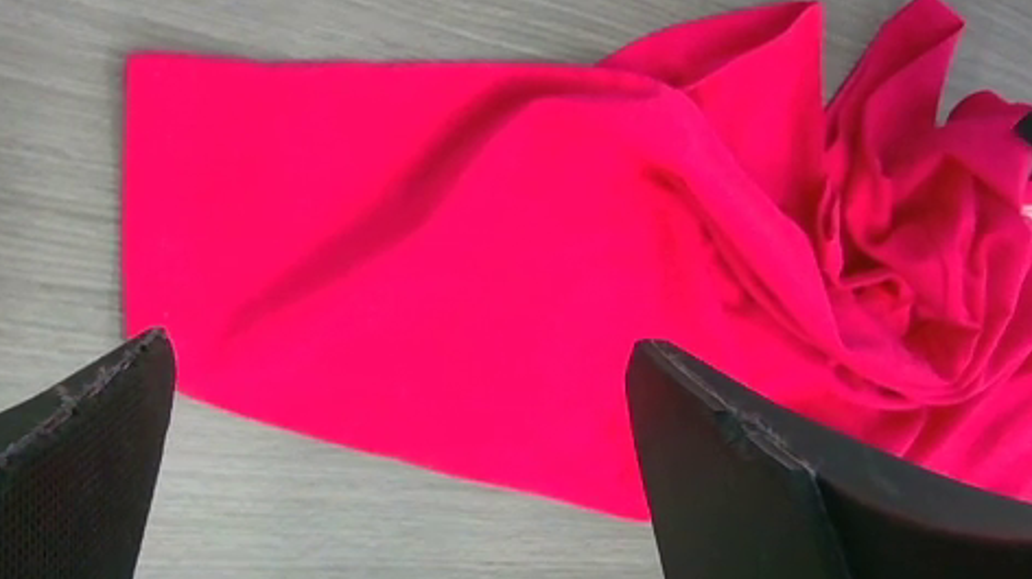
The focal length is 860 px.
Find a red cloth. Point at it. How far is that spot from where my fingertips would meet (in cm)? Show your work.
Where the fingertips would meet: pixel (406, 344), depth ≈ 14.9 cm
Red cloth: pixel (407, 261), depth ≈ 34.1 cm
Ahead = object depth - fingertip depth = 34.1 - 14.9 = 19.2 cm
Right of the fingertips ≈ -0.4 cm
Down from the fingertips ≈ -0.9 cm
Total distance = sqrt(ahead^2 + right^2 + down^2) = sqrt(19.2^2 + (-0.4)^2 + (-0.9)^2) = 19.2 cm
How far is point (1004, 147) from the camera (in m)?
0.40
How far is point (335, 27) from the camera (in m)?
0.32
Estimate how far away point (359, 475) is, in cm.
34.7
